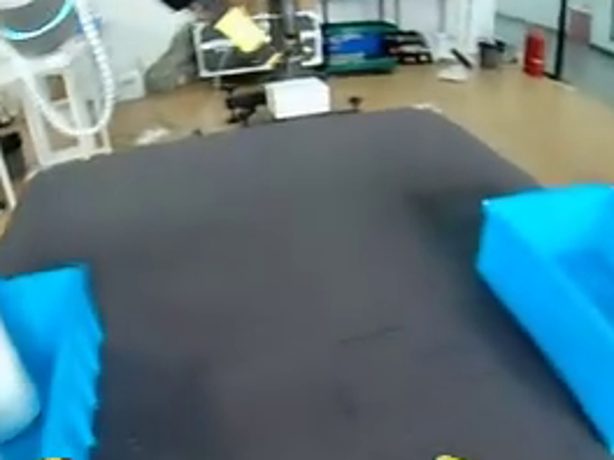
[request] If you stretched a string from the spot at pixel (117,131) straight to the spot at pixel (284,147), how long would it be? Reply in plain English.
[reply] Best guess: 278.6 centimeters.
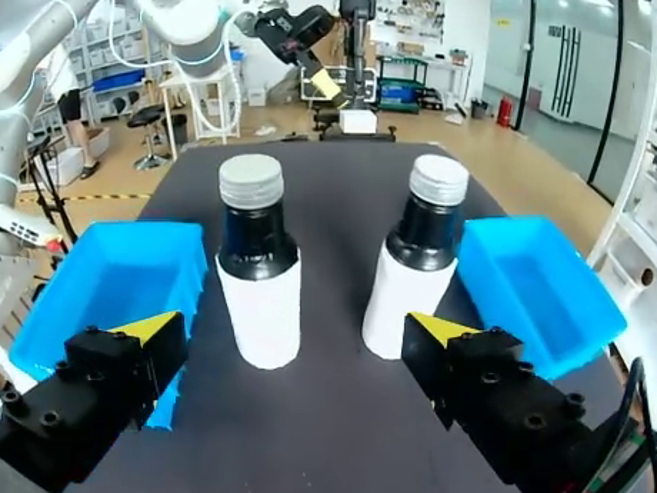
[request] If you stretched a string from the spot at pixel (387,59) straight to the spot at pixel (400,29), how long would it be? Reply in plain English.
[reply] Best guess: 78.6 centimeters.
